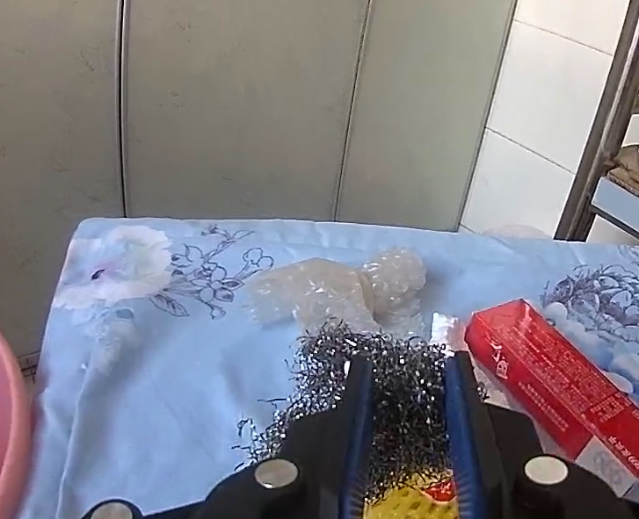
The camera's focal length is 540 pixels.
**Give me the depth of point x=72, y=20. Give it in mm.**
575 millimetres.

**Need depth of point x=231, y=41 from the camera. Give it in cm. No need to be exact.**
I'd say 71 centimetres.

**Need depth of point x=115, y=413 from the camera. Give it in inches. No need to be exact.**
It's roughly 10 inches from the lens.

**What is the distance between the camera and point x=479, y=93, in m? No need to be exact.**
About 1.06 metres from the camera.

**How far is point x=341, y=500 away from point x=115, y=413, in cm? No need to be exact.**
Around 20 centimetres, point to point.

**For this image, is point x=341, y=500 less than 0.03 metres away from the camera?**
No.

